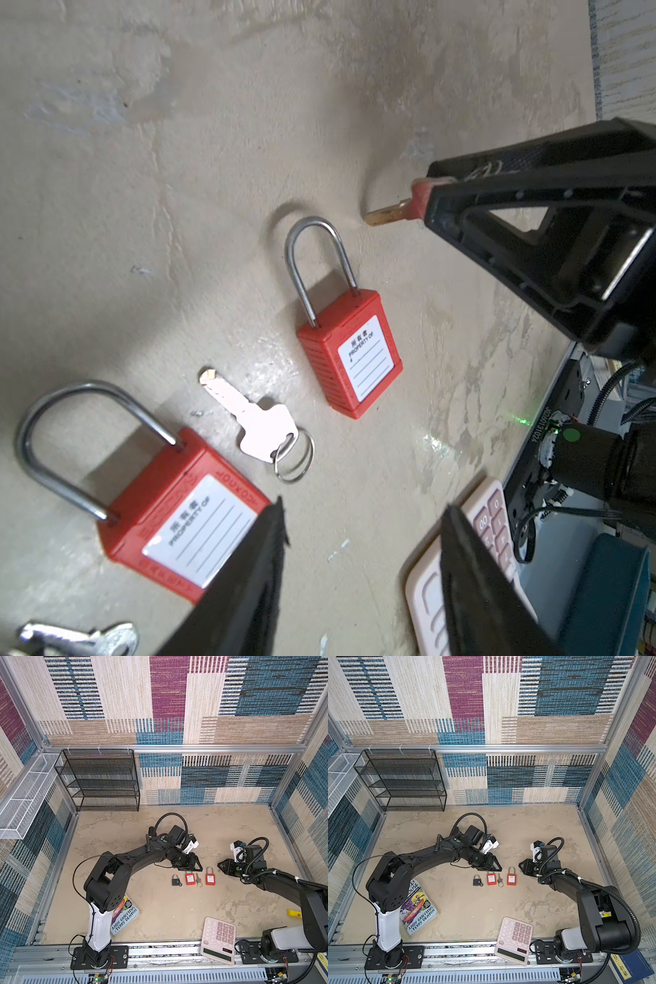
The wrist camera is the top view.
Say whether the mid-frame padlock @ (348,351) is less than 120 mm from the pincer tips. yes
